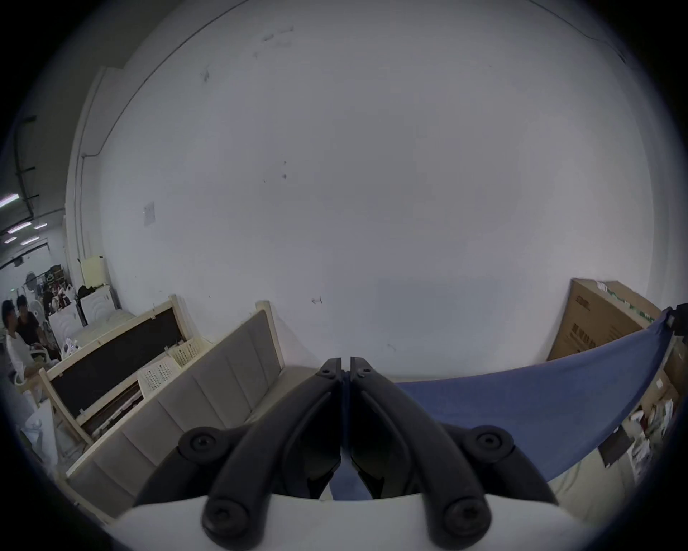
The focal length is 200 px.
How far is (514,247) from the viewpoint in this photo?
0.620 meters

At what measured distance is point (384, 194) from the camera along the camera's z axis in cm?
69.0

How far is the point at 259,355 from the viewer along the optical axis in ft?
2.708

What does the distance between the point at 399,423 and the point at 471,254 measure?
785 millimetres

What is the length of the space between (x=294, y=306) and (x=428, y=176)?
77.8cm

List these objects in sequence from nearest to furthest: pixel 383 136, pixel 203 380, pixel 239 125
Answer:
pixel 203 380
pixel 383 136
pixel 239 125

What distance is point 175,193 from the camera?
901 mm

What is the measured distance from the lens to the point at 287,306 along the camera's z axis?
3.039ft

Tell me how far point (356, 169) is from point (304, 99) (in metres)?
0.403

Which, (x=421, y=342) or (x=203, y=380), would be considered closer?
(x=203, y=380)

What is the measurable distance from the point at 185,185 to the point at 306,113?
2.651 feet

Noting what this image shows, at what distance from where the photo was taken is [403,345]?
85.1 cm

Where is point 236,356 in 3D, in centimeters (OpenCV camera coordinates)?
(-41.9, 31.3, 68.6)

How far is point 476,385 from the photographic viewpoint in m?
0.729

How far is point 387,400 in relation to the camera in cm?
6.9

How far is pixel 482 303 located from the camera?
2.346 feet

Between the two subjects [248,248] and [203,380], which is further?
[248,248]

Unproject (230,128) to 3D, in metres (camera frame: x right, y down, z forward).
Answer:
(-0.553, -0.719, 0.719)

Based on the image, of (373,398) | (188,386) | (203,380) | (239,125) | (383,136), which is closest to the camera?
(373,398)

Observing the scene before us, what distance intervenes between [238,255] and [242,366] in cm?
51.5

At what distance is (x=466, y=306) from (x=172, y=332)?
181.1 centimetres

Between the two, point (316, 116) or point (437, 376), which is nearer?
point (316, 116)

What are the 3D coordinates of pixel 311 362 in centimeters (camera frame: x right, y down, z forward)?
(-17.1, 44.7, 99.9)
